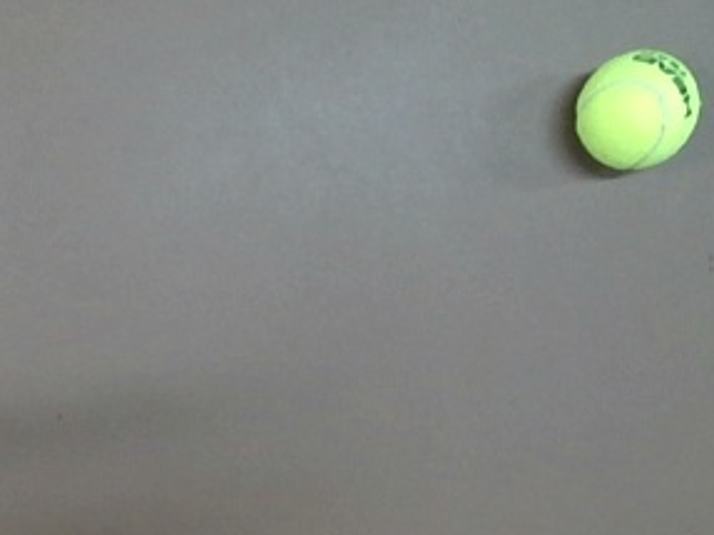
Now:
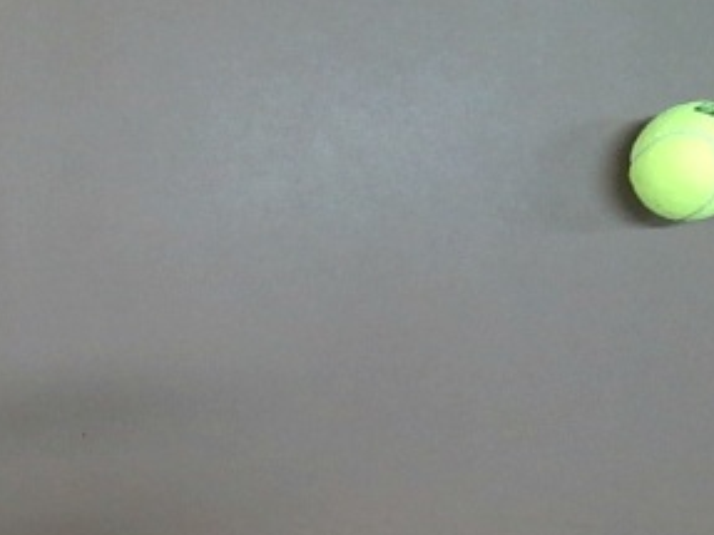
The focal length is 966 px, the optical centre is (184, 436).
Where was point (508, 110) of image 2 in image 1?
[453, 72]
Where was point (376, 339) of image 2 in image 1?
[339, 306]
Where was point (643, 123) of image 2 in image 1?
[585, 75]
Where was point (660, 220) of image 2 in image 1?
[609, 170]
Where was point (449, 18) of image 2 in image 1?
out of view
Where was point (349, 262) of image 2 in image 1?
[307, 231]
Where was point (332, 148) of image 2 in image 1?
[282, 120]
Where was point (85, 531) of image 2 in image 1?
[67, 510]
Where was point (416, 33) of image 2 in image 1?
[358, 2]
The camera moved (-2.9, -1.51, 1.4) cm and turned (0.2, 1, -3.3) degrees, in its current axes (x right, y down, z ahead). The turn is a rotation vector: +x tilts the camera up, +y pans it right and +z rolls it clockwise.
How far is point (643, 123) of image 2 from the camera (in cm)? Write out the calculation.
In image 1: (585, 75)
Lens distortion: small
With the camera's turn undone = (585, 75) rotated by (-0.2, -1, 3.3) degrees = (585, 104)
Shift in x = 585 - 643 = -58 px
Pixels from centre = 585 - 184 = 401 px
Depth = (focal length * move right - pixels from centre * move ahead) / shift = (966 * (-2.9) - 401 * 1.4) / (-58) = (-2801.4 - 561.4) / (-58) = -3362.8 / (-58) = 58.0 cm
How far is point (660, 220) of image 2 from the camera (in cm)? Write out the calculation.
In image 1: (609, 170)
Lens distortion: small
With the camera's turn undone = (609, 170) rotated by (-0.2, -1, 3.3) degrees = (603, 200)
Shift in x = 603 - 660 = -57 px
Pixels from centre = 603 - 184 = 419 px
Depth = (focal length * move right - pixels from centre * move ahead) / shift = (966 * (-2.9) - 419 * 1.4) / (-57) = (-2801.4 - 586.6) / (-57) = -3388 / (-57) = 59.4 cm
